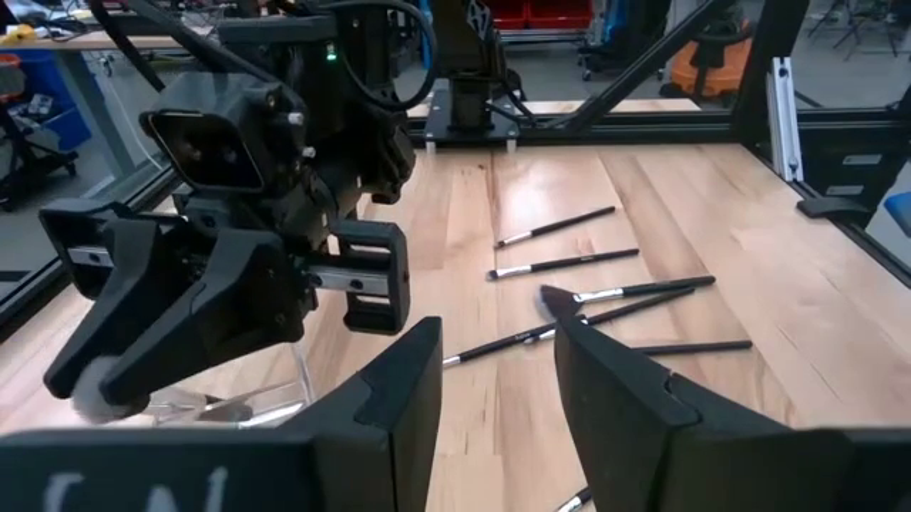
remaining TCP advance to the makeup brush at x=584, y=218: 363 mm.
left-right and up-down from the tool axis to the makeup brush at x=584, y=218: Right: 117 mm, then down: 65 mm.
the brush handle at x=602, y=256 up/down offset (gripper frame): Down: 84 mm.
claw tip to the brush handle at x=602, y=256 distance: 332 mm.
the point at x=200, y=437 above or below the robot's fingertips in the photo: Below.
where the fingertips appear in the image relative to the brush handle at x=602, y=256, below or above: Below.
